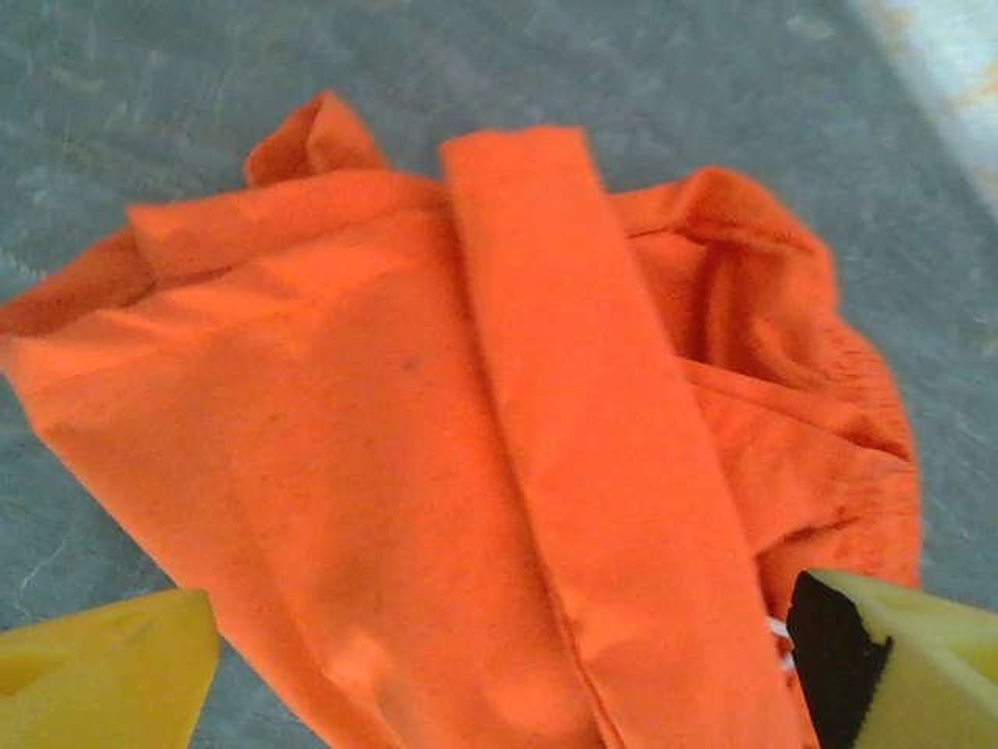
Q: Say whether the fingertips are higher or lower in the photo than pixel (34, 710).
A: Higher.
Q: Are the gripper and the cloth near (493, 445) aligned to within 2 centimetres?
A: Nope.
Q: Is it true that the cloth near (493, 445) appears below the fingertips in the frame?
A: Nope.
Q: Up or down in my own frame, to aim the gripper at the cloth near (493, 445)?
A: Down.
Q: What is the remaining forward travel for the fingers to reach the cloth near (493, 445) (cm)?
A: 9.3 centimetres.
